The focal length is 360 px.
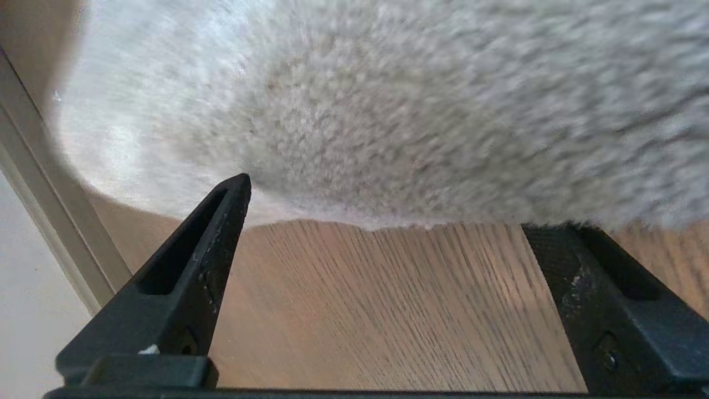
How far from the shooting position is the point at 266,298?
31.8cm

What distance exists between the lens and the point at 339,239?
221mm

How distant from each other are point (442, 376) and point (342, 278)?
3.31 inches

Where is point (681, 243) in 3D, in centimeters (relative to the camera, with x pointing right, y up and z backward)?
(10.0, -1.2, -10.8)

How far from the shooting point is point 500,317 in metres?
0.168

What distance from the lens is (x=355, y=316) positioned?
244 millimetres

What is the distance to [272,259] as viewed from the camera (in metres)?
0.283

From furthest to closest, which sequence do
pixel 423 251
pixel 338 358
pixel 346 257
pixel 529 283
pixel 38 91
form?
pixel 38 91 > pixel 338 358 > pixel 346 257 > pixel 423 251 > pixel 529 283

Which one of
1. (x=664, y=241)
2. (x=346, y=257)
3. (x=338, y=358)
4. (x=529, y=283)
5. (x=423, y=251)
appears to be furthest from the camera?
(x=338, y=358)

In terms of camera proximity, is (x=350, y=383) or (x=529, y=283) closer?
(x=529, y=283)

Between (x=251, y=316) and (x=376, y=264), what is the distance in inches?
7.96

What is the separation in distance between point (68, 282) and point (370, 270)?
537 millimetres

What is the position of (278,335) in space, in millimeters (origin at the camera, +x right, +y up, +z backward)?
(-72, -125, -335)

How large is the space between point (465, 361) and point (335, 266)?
95 mm

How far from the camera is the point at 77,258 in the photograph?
0.533m

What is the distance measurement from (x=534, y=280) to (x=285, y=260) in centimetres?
17.8

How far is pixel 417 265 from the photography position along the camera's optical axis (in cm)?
18.8

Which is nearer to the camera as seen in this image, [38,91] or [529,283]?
[529,283]

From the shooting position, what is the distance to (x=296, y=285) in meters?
0.277

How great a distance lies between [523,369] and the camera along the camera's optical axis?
0.566 feet

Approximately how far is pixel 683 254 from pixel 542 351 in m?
0.075

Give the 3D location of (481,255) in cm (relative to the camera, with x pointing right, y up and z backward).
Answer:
(5.7, -2.4, -16.0)

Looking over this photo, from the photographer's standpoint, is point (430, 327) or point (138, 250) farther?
point (138, 250)
